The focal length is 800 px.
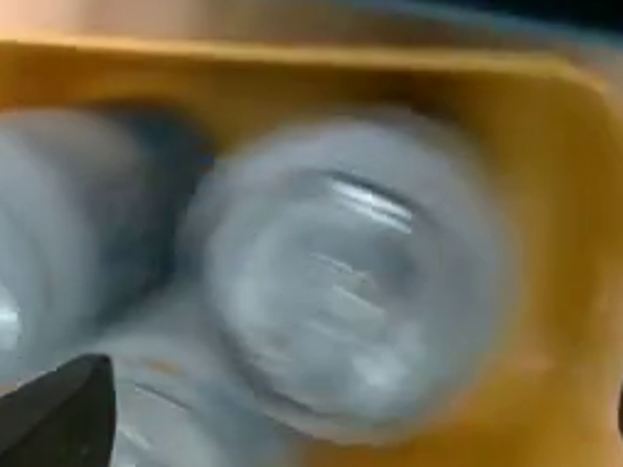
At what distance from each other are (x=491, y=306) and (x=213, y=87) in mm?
137

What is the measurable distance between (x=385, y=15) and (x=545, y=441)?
157 mm

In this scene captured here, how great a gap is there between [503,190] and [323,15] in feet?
0.269

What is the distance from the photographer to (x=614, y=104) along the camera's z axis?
25.0 centimetres

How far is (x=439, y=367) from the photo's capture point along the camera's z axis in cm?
16.5

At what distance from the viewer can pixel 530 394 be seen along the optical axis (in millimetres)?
279

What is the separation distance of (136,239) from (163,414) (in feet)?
0.162

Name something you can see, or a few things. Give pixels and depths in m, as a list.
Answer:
- yellow tray [552,392]: 0.277 m

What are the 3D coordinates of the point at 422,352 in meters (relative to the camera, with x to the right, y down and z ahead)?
(0.023, 0.024, 0.163)

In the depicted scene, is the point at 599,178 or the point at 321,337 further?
the point at 599,178

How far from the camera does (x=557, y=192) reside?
26.0 centimetres

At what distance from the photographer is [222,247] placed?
16.8 cm

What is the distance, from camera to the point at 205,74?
27.0cm

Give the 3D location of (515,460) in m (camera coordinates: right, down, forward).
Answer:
(0.073, 0.082, 0.286)

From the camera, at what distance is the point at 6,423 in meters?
0.081

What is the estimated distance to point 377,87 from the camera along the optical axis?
26.2 centimetres

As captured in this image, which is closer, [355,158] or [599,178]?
[355,158]
